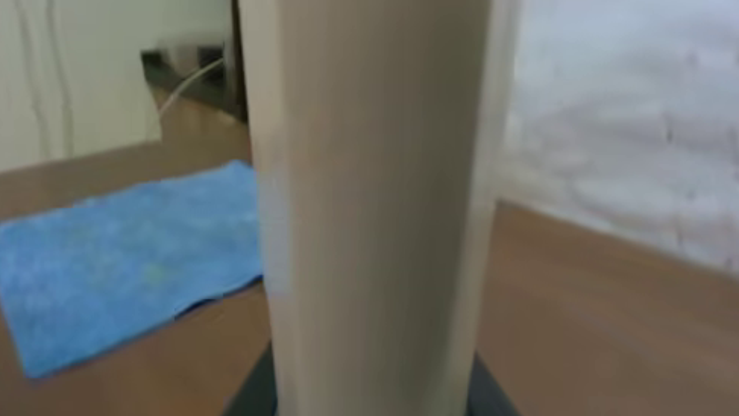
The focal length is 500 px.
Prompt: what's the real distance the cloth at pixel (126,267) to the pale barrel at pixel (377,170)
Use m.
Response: 0.477 m

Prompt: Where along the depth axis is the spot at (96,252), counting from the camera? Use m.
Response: 0.497 m

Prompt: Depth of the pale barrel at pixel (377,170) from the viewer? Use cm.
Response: 5.6 cm

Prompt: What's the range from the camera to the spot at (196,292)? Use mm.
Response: 431 mm

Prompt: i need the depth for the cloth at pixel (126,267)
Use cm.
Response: 46.9 cm

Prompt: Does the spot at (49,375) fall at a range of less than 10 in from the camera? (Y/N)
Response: N

